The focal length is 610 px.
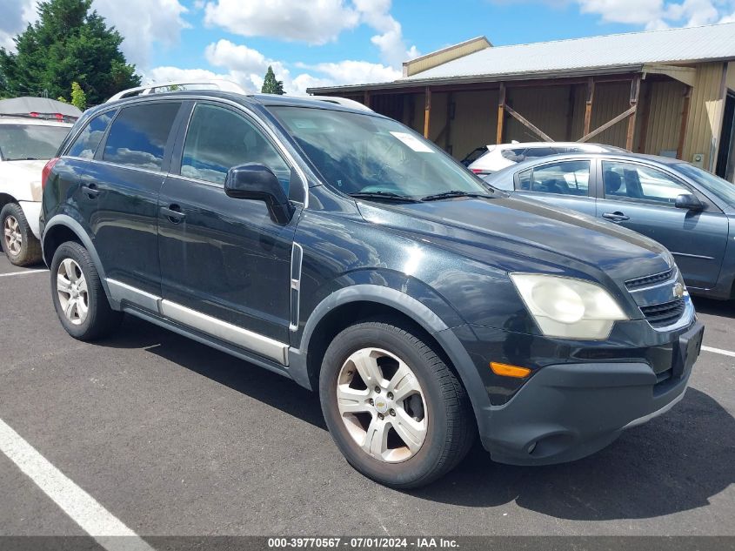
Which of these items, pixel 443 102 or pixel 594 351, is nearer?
pixel 594 351

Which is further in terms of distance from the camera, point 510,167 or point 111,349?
point 510,167

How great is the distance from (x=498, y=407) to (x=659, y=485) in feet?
3.48

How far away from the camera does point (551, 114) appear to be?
71.3ft

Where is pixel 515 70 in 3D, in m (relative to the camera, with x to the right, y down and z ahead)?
(5.09, -7.06, 21.06)

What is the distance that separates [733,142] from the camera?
1812 cm

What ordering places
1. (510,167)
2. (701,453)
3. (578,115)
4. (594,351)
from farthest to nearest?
(578,115)
(510,167)
(701,453)
(594,351)

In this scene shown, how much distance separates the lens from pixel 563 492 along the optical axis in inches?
111

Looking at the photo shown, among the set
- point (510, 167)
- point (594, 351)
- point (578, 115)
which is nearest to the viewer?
point (594, 351)

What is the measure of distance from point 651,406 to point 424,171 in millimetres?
1858

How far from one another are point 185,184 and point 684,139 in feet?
56.7

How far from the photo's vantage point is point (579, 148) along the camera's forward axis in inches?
384

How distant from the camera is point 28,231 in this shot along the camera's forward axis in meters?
7.04

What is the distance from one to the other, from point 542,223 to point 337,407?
135 cm

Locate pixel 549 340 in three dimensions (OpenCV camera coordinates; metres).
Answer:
(0.70, 0.25, 2.37)

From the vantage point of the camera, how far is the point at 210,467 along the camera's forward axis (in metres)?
2.93

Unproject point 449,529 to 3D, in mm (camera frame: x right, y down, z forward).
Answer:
(334, 1037, 2500)

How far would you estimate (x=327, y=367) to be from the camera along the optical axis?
114 inches

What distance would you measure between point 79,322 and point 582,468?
3.61m

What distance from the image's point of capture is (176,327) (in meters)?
3.79

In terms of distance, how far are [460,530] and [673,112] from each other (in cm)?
1938

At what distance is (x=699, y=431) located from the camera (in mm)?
3438

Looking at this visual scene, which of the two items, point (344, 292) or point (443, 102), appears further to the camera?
point (443, 102)
